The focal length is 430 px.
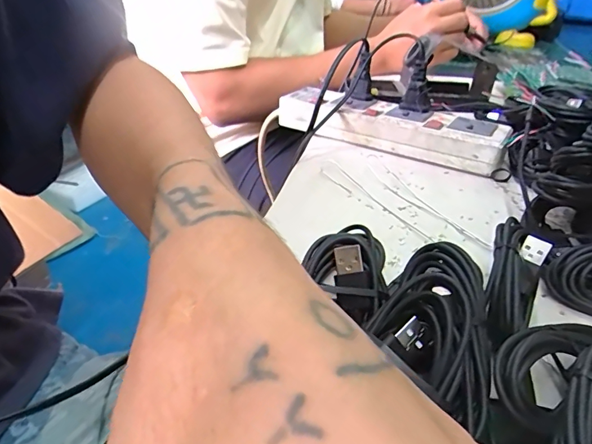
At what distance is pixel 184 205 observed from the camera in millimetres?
120

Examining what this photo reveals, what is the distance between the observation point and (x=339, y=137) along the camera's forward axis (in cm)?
40.5

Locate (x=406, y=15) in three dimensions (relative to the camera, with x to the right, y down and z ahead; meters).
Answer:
(0.160, -0.298, 0.615)

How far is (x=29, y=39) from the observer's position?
220mm

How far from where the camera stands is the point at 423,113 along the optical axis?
1.265 feet

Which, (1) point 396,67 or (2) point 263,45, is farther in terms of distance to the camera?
(2) point 263,45

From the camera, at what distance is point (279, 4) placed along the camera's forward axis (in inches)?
27.17

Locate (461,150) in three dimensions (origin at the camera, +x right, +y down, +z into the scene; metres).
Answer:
(0.136, -0.059, 0.350)

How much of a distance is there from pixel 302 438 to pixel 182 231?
0.193 ft

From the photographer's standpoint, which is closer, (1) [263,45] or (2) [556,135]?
(2) [556,135]

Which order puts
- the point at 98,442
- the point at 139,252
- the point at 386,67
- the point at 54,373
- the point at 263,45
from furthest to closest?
the point at 139,252
the point at 263,45
the point at 386,67
the point at 54,373
the point at 98,442

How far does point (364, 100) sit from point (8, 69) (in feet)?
0.961

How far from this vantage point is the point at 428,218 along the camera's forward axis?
293mm

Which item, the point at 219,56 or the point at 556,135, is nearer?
the point at 556,135

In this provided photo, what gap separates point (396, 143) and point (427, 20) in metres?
0.302

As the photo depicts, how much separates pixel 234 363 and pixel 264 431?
0.047 ft

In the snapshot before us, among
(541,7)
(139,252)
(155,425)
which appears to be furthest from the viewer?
(139,252)

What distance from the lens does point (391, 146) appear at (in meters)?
0.380

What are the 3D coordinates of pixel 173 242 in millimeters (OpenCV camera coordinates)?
(-32, 5, 111)

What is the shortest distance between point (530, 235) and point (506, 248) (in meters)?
0.026

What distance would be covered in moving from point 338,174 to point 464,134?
0.370 feet

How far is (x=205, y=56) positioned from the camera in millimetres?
580

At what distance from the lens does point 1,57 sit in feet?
0.703
